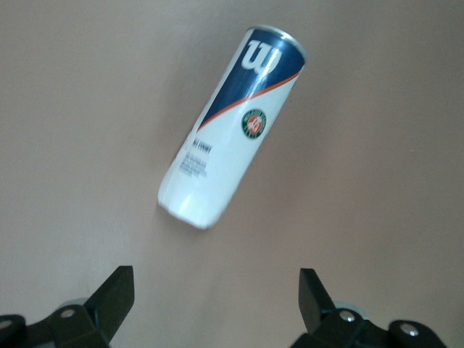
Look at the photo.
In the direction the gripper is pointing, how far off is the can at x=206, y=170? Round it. Approx. 5 in
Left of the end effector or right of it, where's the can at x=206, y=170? Left
